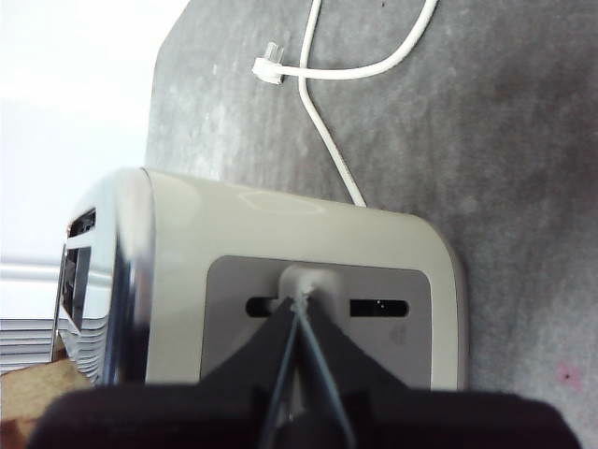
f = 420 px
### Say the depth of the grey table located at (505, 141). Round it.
23 cm

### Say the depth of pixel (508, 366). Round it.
21 cm

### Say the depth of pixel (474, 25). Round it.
26 cm

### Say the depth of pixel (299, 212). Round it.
18 cm

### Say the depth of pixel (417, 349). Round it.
20 cm

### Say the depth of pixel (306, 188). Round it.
40 cm

